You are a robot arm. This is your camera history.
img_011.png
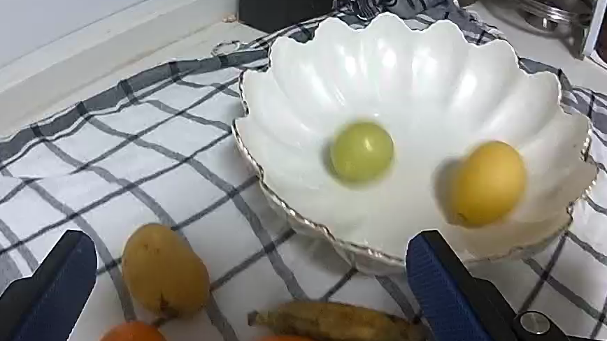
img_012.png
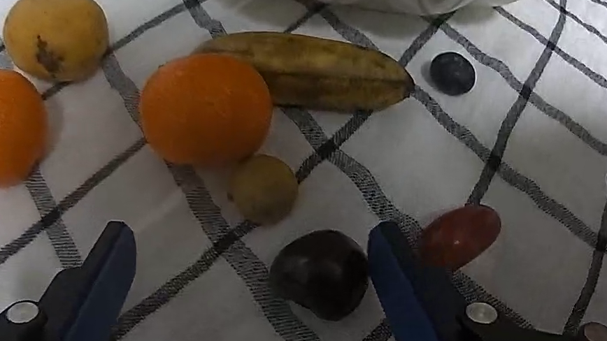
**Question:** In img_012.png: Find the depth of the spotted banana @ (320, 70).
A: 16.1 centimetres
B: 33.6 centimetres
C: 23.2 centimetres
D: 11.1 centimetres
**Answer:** A

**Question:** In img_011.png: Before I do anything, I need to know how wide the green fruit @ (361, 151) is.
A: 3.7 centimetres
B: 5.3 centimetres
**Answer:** B

